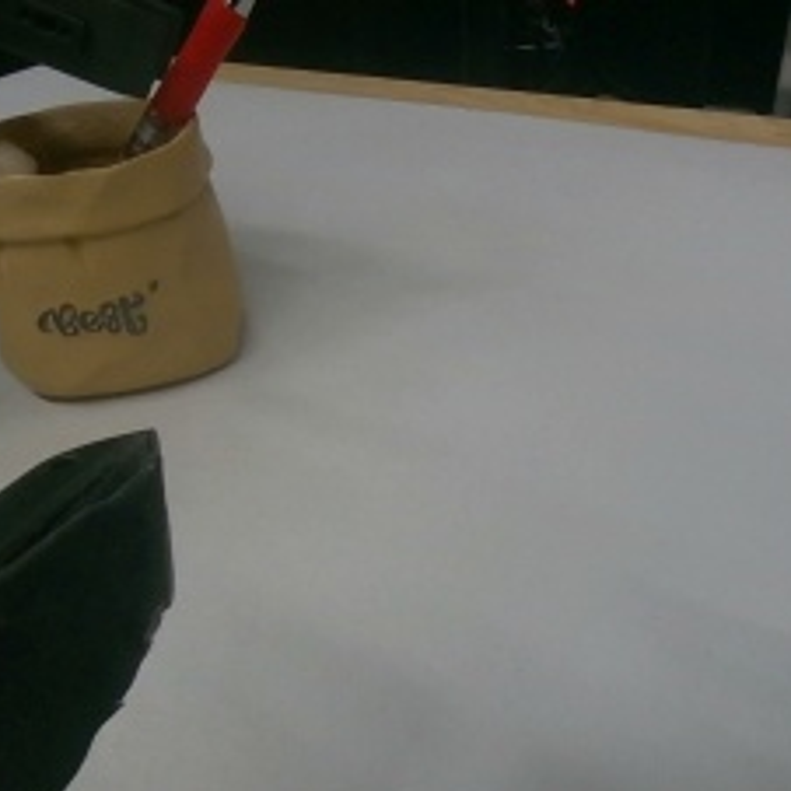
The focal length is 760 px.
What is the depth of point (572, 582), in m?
0.185
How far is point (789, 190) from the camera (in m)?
0.339
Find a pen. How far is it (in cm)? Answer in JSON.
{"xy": [208, 36], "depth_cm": 21.9}
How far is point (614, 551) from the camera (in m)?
0.191
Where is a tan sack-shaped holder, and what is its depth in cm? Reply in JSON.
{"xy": [99, 236], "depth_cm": 22.0}
